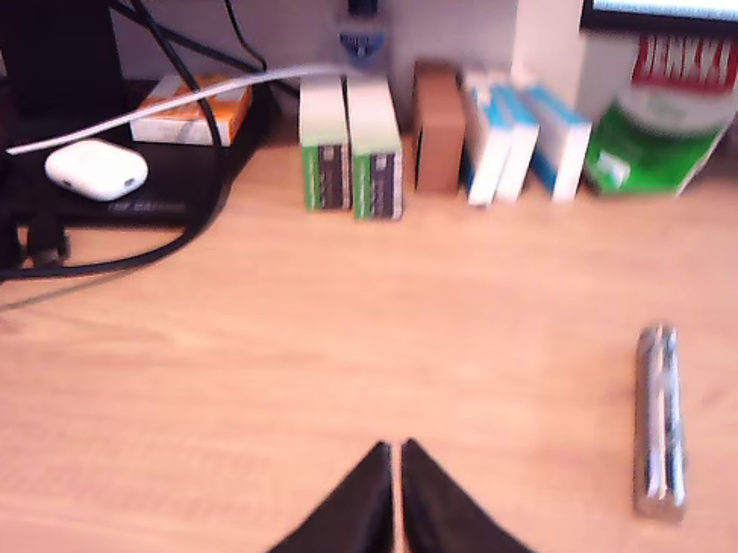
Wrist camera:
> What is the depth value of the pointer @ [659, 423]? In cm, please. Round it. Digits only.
27
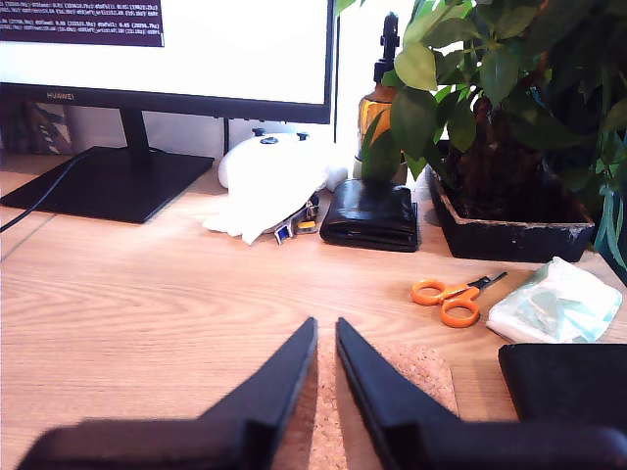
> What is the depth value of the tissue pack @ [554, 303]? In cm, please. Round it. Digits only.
32
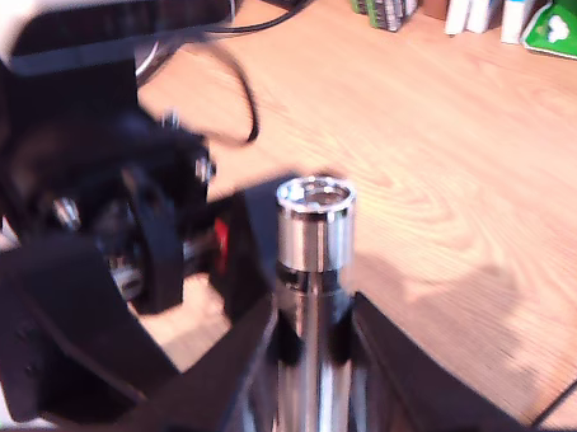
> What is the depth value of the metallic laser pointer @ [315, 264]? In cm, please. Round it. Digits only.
12
